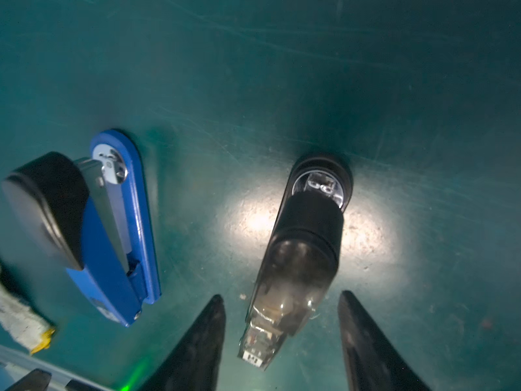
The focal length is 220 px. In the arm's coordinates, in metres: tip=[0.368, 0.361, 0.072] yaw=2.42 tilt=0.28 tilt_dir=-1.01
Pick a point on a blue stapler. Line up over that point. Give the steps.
Blue stapler: at (79, 204)
Going straight down, the gripper lands at: (298, 227)
Offset right in the picture ≈ -0.123 m
Offset up in the picture ≈ 0.021 m
Picture right, in the arm's axes = (cos(yaw), sin(yaw)) = (cos(2.42), sin(2.42)) = (-0.751, 0.661)
Picture up, in the arm's axes = (-sin(yaw), cos(yaw)) = (-0.661, -0.751)
Move = offset right * picture right + offset up * picture up = -0.123 * (-0.751, 0.661) + 0.021 * (-0.661, -0.751) = (0.078, -0.097) m
New position = tip + move = (0.368, 0.361) + (0.078, -0.097) = (0.446, 0.264) m
Length of the move = sqrt(0.078^2 + (-0.097)^2) = 0.124 m
Lined up already (within 0.02 m)? 0.124 >= 0.02, so no
